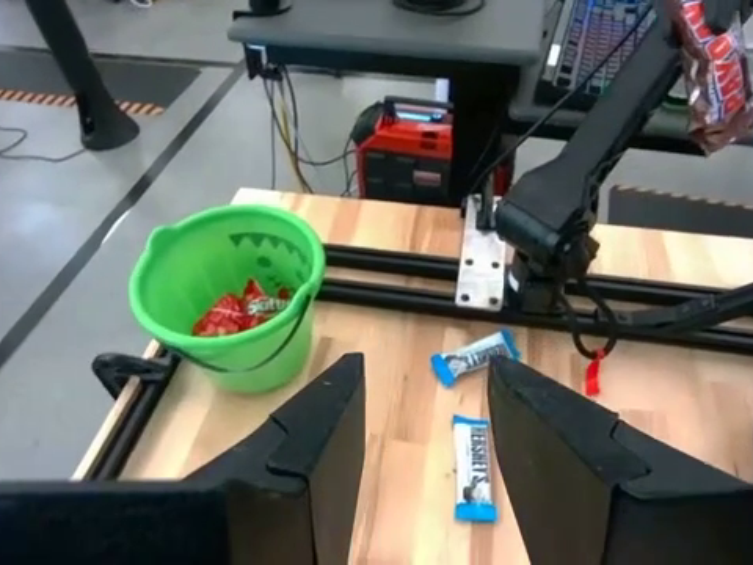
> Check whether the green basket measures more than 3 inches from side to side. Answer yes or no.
yes
